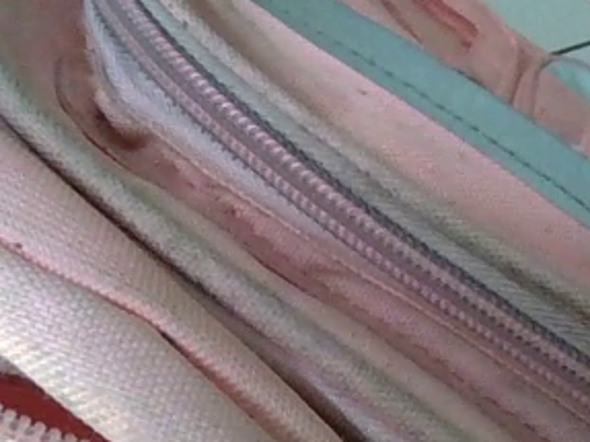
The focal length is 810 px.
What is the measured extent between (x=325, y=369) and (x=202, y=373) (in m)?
0.016

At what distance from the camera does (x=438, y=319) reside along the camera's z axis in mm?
110

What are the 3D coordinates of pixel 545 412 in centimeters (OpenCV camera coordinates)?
(3.4, 2.6, 10.7)

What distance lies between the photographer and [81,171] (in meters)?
0.095

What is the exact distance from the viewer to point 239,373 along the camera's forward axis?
8.3 centimetres

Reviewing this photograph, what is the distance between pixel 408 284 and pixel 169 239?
0.034 m

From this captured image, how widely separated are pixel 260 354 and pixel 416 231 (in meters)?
0.029

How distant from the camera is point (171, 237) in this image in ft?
0.304

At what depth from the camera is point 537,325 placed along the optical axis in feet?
0.354

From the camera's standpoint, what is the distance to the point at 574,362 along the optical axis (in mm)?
108

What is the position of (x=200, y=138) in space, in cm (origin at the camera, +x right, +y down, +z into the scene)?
(-1.2, -1.0, 10.8)

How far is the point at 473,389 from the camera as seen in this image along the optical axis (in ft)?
0.349

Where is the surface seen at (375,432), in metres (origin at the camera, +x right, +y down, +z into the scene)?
(0.009, 0.024, 0.092)

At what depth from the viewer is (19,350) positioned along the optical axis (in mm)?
80

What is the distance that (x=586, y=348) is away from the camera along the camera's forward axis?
4.24 inches

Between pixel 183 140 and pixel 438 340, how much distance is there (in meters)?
0.043

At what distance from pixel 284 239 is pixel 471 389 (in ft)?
0.105
